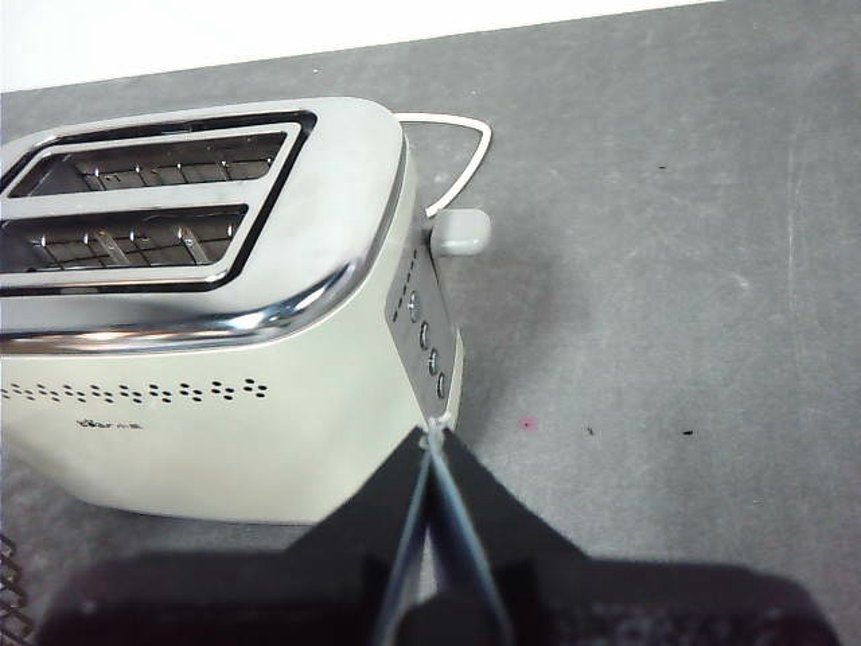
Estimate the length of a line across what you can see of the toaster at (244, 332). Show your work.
True size ≈ 22.3 cm
Opposite edges: (244, 104), (244, 520)
Size in pixels = 520 - 104 = 416 px
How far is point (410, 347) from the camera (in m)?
0.273
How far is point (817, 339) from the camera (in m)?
0.368
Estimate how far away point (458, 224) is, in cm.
29.1
